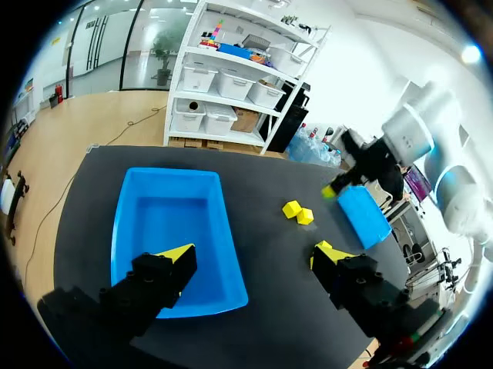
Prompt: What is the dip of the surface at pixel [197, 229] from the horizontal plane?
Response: about 0 degrees

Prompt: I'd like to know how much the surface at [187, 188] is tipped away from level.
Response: about 88 degrees

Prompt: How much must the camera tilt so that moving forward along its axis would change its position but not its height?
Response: about 42 degrees

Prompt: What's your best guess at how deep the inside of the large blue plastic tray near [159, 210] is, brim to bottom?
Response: about 6.8 centimetres

